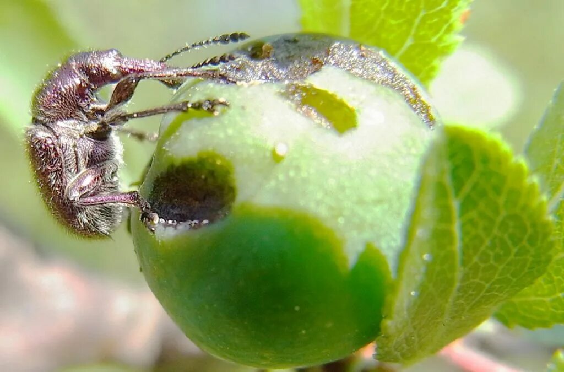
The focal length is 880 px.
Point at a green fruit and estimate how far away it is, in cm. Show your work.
Location: (280, 214)
Edges: (206, 350), (359, 76)
Apparent size = sqrt((359 - 206)**2 + (350 - 76)**2) = 314 px
Real size ~ 1.1 cm
Distance from the camera = focal length * real size / apparent size = 880 * 1.1 / 314 = 3.1 cm
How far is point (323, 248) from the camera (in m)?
0.031
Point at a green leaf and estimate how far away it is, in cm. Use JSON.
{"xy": [464, 246], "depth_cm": 3.0}
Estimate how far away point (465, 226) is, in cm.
2.9
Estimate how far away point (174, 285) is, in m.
0.033
